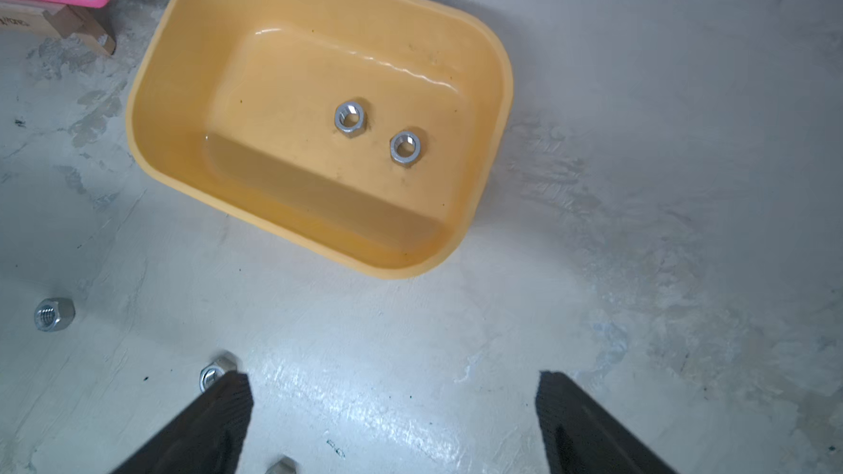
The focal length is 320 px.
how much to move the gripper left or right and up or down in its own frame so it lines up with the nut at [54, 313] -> Move the gripper 29.0 cm left and 10.7 cm down.
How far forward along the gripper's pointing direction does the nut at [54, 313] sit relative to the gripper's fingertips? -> About 14.2 cm along the axis.
